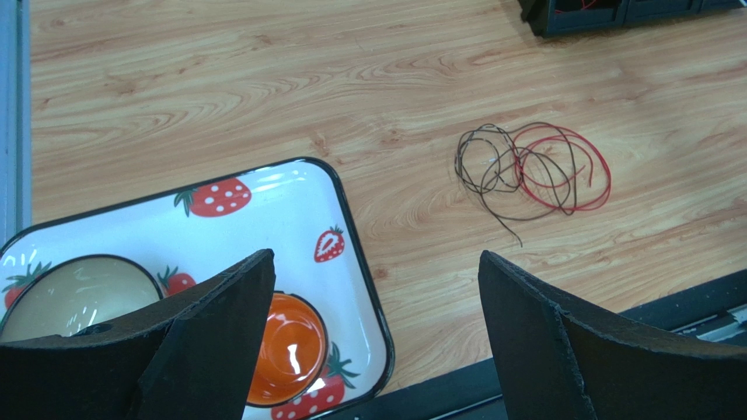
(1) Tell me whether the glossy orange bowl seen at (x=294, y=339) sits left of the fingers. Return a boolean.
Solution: True
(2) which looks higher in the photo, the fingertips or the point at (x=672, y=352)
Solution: The fingertips
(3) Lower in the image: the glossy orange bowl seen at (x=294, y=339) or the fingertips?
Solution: The glossy orange bowl seen at (x=294, y=339)
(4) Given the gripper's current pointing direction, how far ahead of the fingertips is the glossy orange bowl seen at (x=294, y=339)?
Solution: About 0.034 meters
